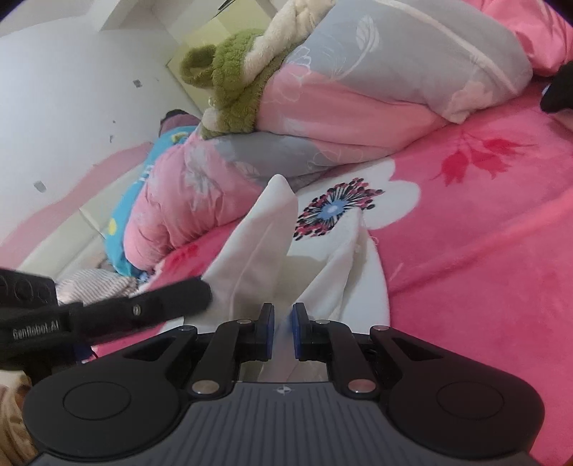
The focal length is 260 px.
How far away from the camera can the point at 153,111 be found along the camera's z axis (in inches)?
68.68

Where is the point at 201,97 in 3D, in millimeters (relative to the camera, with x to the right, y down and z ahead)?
(-734, -1323, 2043)

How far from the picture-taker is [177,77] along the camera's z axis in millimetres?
1970

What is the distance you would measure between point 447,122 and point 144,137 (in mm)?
1919

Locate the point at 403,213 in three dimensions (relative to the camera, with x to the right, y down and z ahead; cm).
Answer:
(12.2, -3.4, 25.4)

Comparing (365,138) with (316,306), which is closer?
(316,306)

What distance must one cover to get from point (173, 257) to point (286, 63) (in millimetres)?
529

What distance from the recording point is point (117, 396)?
0.154ft

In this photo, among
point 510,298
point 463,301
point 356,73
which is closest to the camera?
point 510,298

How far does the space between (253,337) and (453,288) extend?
0.444ft

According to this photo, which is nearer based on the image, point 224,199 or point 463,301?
point 463,301

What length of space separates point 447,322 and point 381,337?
8.4cm

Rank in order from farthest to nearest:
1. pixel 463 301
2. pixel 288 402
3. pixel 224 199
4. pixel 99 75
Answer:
pixel 99 75 > pixel 224 199 > pixel 463 301 > pixel 288 402

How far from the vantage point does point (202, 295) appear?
0.125 metres

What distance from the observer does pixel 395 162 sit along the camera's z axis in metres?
0.343

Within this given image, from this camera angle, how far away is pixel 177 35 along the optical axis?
6.522ft

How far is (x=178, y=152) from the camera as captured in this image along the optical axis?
58.6 cm

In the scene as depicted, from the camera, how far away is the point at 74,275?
2.404 ft

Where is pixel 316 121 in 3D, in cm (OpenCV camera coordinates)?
(4.8, -18.7, 37.0)

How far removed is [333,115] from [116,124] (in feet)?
5.921

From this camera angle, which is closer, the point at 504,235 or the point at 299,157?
the point at 504,235

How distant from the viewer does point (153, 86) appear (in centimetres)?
177.1

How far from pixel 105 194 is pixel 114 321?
1532 mm
